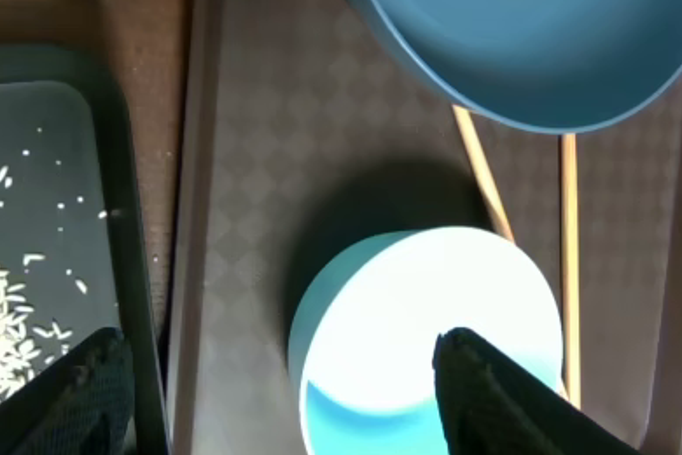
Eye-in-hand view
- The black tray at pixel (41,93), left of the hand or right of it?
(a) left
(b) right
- a
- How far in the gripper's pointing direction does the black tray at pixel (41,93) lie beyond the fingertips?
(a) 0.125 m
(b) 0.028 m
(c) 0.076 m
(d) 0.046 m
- a
